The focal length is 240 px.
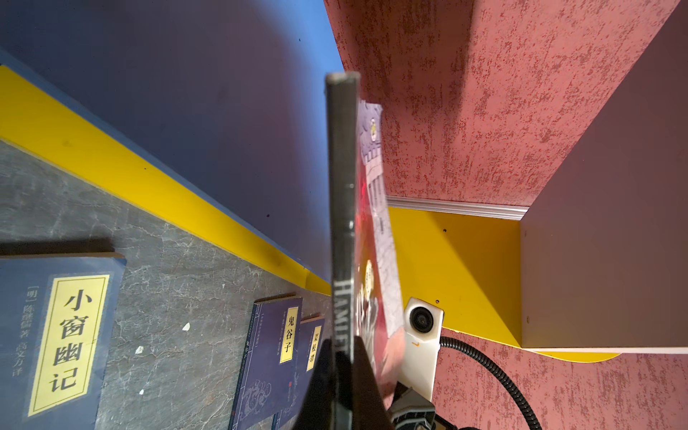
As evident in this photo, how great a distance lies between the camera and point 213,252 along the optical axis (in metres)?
0.310

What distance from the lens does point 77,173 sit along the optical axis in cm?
18.4

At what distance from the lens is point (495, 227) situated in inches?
17.66

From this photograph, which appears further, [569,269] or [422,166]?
[422,166]

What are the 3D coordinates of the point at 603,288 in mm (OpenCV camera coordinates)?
(220, 59, 203)

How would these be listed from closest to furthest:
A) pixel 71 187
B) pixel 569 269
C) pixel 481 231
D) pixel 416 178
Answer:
pixel 71 187 < pixel 569 269 < pixel 481 231 < pixel 416 178

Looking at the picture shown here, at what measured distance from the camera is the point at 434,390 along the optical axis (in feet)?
2.390

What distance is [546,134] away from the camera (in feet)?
1.746

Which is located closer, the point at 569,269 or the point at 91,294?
the point at 91,294

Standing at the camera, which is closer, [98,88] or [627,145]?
[98,88]

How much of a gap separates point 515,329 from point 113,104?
50.6 centimetres

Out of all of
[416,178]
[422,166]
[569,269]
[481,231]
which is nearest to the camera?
[569,269]

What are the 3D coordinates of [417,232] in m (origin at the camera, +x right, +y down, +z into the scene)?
(0.154, 0.035, 0.491)

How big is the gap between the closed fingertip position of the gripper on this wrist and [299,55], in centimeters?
20.1

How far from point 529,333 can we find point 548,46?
41.4cm

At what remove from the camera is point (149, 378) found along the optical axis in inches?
10.00

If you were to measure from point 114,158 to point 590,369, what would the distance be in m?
1.053

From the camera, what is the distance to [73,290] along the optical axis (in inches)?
7.25

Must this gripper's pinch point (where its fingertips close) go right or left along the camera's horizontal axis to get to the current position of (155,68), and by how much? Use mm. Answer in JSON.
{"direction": "left", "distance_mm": 80}

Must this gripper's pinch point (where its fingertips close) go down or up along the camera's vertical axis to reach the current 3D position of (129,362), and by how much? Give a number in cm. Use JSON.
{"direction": "down", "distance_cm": 8.5}

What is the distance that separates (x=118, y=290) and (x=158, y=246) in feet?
0.171

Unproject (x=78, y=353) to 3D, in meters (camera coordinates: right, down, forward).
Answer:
(-0.207, 0.103, 0.191)

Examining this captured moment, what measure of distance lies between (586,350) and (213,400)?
1.441ft

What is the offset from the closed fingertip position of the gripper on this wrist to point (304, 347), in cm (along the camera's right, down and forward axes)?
(-8.3, 23.1, 45.2)

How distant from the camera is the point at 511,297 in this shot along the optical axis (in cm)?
39.7

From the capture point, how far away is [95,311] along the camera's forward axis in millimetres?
197

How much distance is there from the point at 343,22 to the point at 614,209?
1.490 ft
